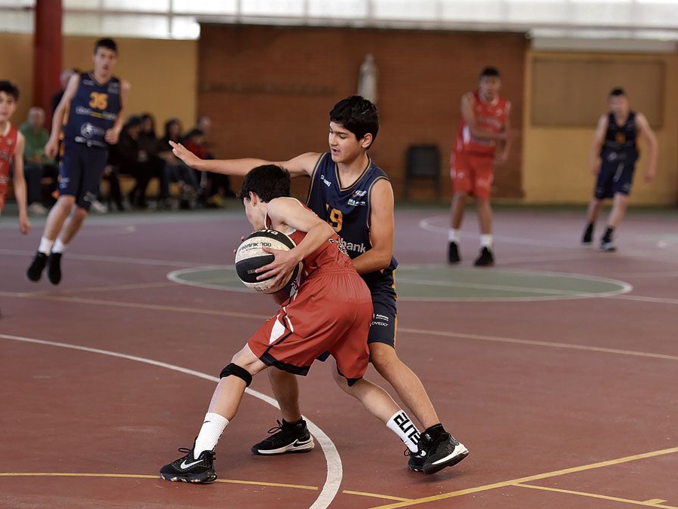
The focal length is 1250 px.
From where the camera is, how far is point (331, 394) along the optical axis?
647cm

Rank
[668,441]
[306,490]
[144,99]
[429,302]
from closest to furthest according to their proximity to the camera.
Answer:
[306,490] → [668,441] → [429,302] → [144,99]

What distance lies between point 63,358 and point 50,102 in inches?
645

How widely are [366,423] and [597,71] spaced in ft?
70.1

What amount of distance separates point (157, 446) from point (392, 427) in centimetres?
103

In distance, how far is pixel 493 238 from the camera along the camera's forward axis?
1689cm

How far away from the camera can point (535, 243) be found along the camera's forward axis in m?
16.2

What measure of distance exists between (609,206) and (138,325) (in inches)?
724

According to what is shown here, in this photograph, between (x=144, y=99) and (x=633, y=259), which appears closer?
(x=633, y=259)

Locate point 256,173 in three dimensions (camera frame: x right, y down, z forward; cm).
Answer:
(-32, -32, 490)

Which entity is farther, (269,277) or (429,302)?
(429,302)

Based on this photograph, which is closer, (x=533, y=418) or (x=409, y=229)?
(x=533, y=418)

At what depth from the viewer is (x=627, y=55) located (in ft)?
85.6

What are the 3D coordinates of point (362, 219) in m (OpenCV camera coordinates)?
(0.10, -0.15, 5.24)

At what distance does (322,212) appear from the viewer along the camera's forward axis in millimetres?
5355

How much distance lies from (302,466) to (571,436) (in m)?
1.32

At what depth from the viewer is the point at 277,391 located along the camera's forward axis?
5.24 metres

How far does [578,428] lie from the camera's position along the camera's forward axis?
575cm

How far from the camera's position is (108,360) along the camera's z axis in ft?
23.9

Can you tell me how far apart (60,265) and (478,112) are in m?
4.80

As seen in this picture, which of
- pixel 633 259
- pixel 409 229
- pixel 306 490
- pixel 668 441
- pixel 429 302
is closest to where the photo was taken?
pixel 306 490

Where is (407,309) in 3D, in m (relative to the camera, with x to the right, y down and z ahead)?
(0.53, 0.43, 9.69)

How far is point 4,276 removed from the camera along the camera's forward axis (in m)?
11.3
